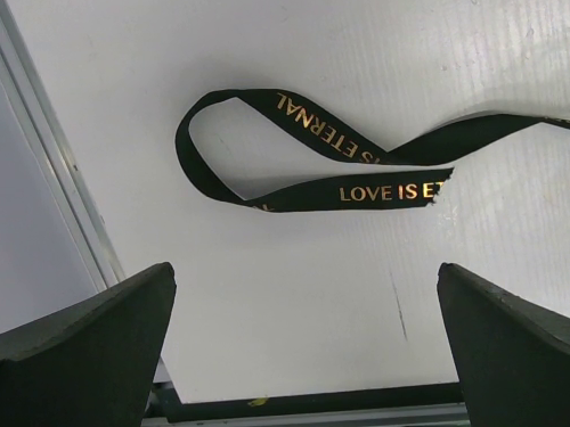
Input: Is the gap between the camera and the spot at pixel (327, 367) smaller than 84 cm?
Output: Yes
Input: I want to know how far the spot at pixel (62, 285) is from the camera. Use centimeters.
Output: Roughly 40 cm
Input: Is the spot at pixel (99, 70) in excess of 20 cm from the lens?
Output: Yes
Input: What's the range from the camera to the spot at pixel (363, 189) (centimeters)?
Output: Roughly 29 cm
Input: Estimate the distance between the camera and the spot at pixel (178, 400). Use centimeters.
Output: Roughly 42 cm
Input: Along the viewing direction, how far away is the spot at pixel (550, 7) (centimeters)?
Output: Roughly 23 cm
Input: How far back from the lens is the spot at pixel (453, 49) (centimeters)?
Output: Roughly 25 cm
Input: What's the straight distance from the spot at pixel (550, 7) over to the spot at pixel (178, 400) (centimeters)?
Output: Roughly 42 cm
